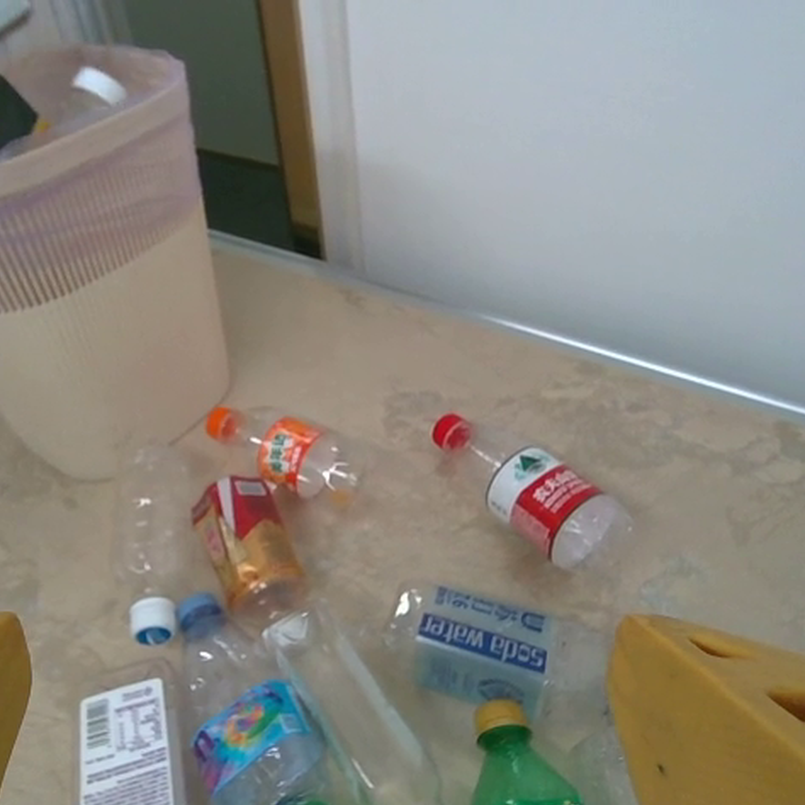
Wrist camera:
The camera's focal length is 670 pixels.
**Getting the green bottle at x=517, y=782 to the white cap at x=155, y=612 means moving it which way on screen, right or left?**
left

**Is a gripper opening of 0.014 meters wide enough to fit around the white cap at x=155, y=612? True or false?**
false

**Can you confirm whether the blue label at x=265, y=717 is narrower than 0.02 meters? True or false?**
false

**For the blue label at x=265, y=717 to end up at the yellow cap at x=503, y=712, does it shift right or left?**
right

